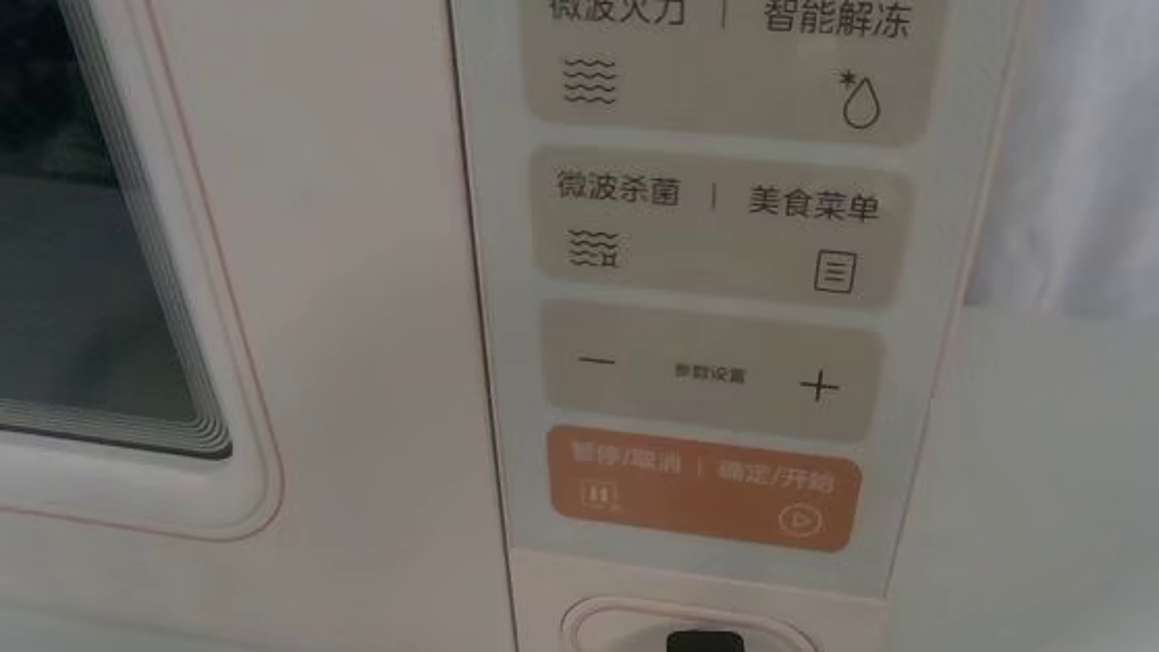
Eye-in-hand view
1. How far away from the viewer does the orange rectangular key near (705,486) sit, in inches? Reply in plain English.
6.1 inches or so.
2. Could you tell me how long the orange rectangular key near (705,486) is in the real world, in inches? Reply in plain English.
around 2.3 inches
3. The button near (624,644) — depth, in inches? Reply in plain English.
That's 7.2 inches.
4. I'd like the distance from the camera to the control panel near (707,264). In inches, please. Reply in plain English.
I'd estimate 5.1 inches.
